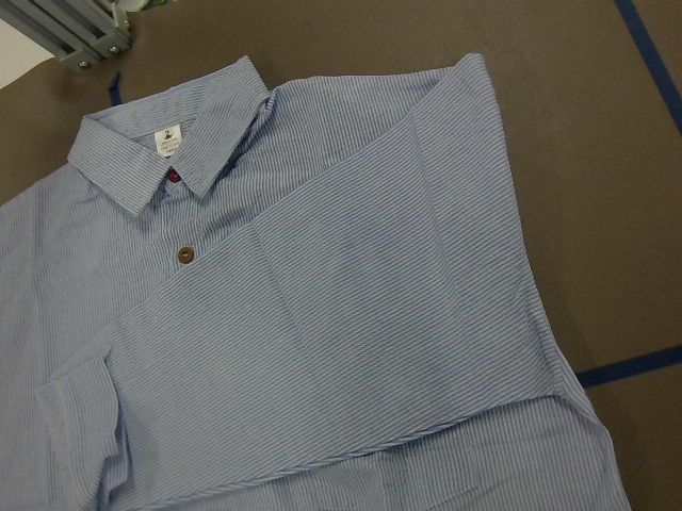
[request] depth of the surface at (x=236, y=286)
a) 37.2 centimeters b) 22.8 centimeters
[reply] a
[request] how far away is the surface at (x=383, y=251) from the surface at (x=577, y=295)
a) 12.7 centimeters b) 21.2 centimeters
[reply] a
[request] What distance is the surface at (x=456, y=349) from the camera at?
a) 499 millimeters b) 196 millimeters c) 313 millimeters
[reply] c
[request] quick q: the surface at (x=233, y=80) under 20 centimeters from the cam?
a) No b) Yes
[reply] a
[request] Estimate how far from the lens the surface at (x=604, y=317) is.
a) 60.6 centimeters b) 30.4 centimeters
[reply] b
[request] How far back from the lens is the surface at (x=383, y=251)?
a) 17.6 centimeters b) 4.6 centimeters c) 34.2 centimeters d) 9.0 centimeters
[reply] c
